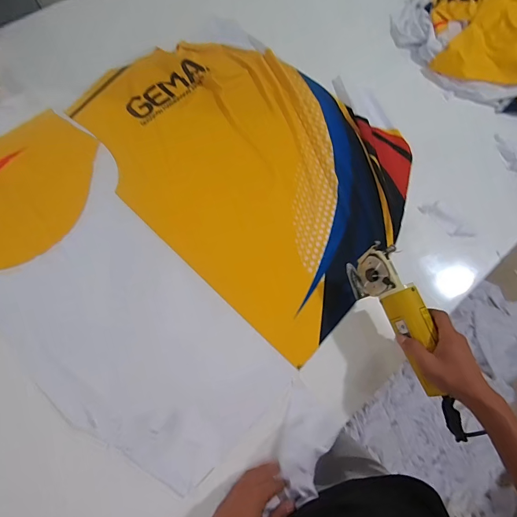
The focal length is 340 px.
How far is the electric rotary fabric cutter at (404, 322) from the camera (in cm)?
55.3
